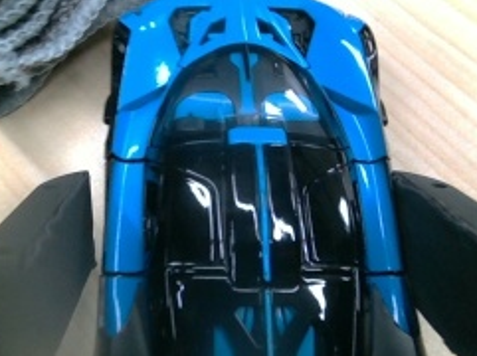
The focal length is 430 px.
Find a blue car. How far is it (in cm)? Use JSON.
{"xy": [256, 299], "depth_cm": 6.4}
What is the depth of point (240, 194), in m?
0.069
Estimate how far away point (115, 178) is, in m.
0.078
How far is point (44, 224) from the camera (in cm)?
7.1
